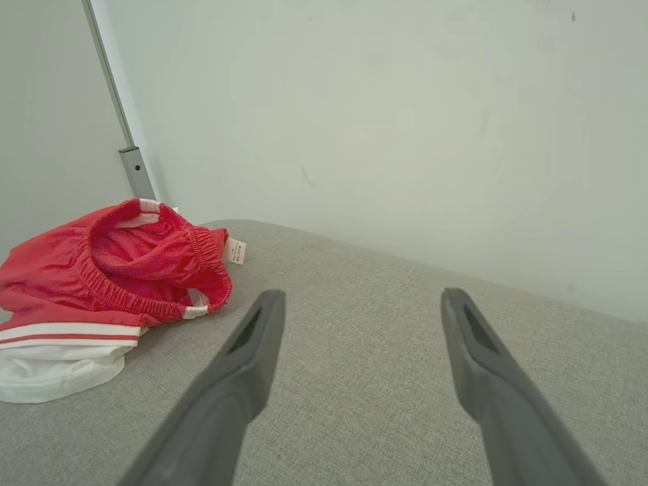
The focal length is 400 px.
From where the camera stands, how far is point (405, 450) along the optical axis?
0.711ft

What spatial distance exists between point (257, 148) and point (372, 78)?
0.947 feet

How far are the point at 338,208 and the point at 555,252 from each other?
349mm

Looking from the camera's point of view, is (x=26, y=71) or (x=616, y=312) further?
(x=26, y=71)

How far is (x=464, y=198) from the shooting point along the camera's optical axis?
1.708 feet

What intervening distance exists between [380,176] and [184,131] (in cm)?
49.5

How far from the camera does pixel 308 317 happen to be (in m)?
0.342

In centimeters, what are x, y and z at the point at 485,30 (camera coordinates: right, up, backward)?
(18.1, 24.0, -42.6)

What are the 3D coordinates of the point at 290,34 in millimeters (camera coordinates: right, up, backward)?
(-49, 311, -604)

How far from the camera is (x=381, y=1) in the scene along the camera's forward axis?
1.619 feet

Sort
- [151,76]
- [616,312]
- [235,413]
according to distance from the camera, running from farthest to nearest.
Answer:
[151,76]
[616,312]
[235,413]

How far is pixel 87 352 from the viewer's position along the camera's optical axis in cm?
30.5

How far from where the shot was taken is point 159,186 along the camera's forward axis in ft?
3.453

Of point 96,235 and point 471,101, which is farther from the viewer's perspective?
point 471,101

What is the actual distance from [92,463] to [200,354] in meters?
0.095

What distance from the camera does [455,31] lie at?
17.67 inches

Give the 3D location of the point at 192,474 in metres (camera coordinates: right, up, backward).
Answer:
(-0.021, -0.037, -0.063)

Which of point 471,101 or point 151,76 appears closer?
point 471,101

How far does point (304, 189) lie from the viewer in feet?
2.355

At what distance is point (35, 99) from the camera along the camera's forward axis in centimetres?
80.5

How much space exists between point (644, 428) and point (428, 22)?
0.463m

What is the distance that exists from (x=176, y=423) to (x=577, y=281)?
0.525m

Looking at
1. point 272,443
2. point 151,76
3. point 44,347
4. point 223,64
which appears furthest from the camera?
point 151,76
